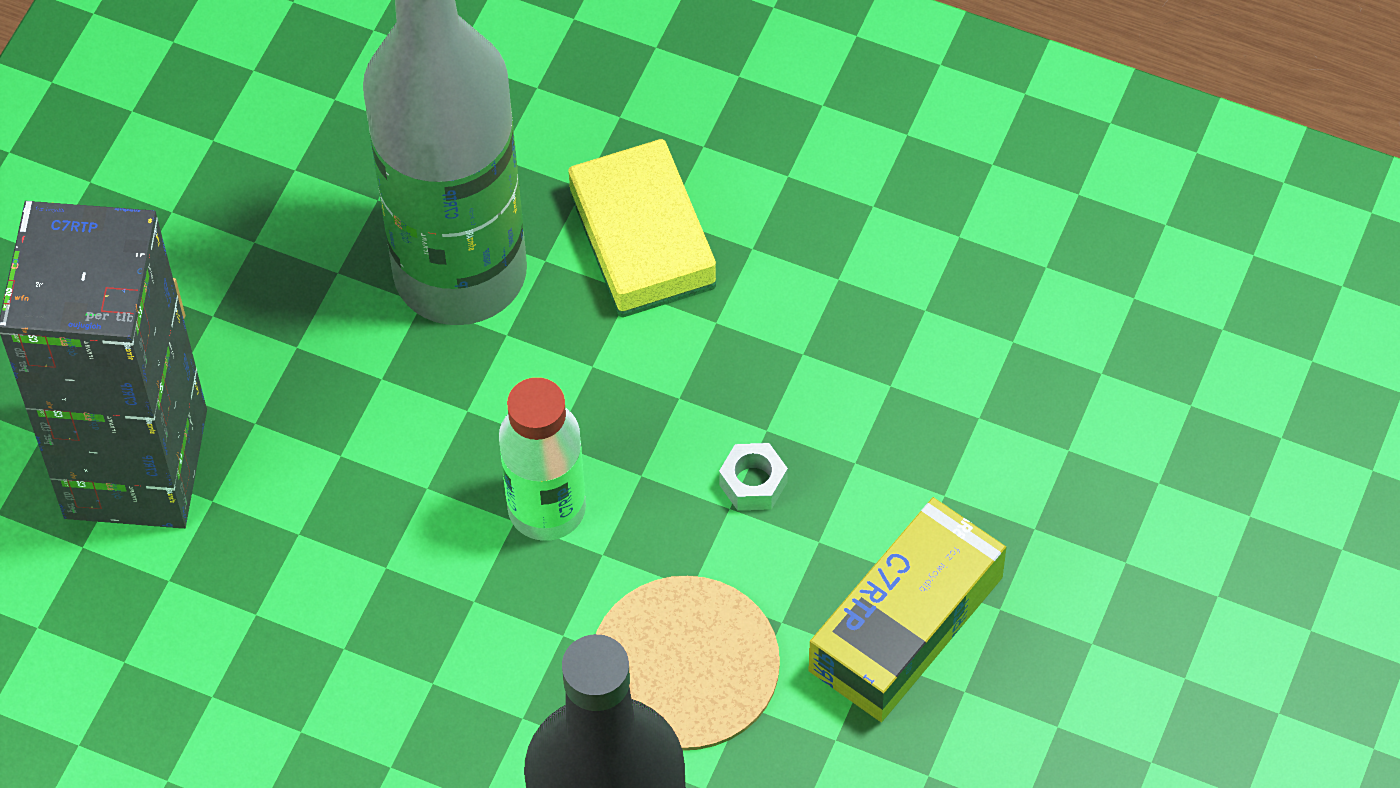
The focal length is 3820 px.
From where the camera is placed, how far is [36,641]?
2.046 m

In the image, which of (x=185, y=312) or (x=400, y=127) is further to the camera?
(x=185, y=312)

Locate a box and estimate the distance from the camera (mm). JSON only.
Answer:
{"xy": [104, 362], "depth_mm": 1920}

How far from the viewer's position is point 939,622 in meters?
2.002

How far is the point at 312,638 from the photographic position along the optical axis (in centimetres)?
204.5

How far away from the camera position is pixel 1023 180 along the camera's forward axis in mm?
2180

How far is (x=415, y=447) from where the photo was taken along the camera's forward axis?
2.101m

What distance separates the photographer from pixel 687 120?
2202mm

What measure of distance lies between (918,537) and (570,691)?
1.211 ft

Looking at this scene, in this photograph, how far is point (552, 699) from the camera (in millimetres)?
2026

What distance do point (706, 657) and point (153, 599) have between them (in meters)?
0.300

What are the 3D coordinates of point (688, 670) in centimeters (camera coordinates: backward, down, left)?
(-202.8, 14.7, 0.6)

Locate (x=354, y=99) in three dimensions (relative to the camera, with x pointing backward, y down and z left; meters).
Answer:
(-2.212, -0.170, 0.200)

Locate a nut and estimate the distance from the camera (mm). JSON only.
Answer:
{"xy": [758, 460], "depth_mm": 2083}

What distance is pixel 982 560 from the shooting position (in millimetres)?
2019

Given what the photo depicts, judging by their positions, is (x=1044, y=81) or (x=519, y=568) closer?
(x=519, y=568)

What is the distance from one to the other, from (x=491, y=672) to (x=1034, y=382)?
1.128 feet

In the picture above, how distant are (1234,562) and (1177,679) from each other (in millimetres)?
77

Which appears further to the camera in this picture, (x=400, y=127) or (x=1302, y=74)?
(x=1302, y=74)
